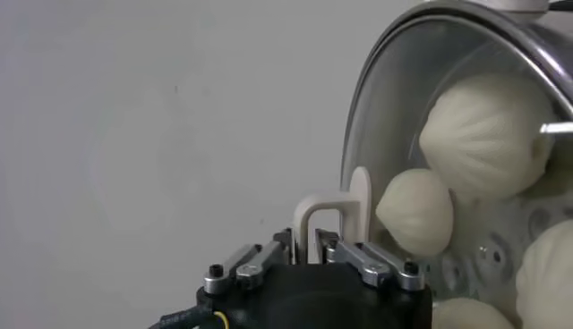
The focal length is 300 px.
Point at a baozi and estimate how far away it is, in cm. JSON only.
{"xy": [413, 210], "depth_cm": 23.5}
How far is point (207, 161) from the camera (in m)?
0.492
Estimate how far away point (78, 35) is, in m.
0.451
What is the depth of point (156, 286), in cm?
51.4
